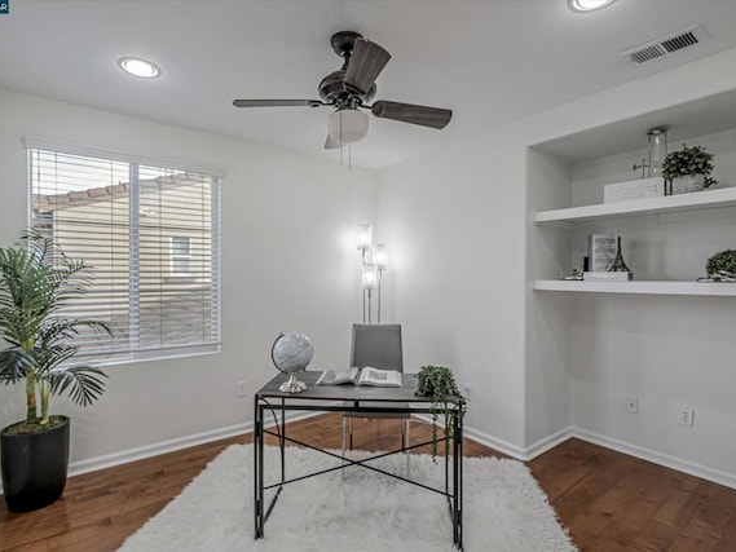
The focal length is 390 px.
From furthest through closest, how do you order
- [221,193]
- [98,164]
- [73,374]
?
1. [221,193]
2. [98,164]
3. [73,374]

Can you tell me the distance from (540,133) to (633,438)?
245 cm

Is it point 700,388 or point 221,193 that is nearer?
point 700,388

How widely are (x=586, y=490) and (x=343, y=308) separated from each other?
2.55m

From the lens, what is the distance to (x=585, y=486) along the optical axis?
261cm

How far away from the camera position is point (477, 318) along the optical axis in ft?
11.0

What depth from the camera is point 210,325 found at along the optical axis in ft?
11.1

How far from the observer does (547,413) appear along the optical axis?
3222 mm

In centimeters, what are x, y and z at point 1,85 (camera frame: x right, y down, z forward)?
(-229, -119, 247)

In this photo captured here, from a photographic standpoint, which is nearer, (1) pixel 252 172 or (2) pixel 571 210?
(2) pixel 571 210

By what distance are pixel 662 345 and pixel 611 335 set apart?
35cm

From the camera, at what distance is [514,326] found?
10.1 feet

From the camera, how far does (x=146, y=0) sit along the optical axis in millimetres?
1702

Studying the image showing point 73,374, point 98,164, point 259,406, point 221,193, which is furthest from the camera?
point 221,193

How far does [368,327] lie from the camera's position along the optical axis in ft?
10.7

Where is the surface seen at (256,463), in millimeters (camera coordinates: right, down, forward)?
(-612, 1030, 2167)

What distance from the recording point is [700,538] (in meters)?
2.09

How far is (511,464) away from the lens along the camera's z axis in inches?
113

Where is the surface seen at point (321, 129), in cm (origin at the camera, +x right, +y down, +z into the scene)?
(-38, -120, 323)

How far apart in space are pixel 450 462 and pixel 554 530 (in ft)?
2.93

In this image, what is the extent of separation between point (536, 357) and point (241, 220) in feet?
8.94

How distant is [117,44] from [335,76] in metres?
1.15

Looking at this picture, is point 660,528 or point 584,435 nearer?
point 660,528
